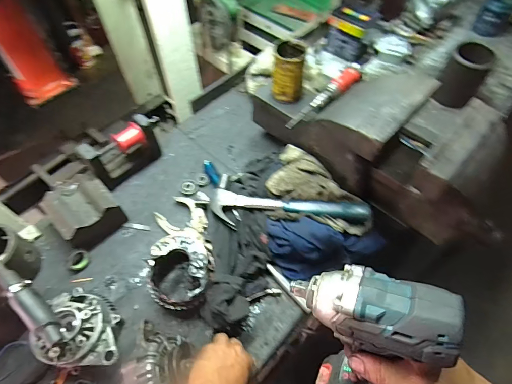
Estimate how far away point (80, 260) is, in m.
0.650
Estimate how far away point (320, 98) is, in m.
0.630
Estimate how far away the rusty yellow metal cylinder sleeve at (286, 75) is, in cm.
68.7
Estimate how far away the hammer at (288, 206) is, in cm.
67.1
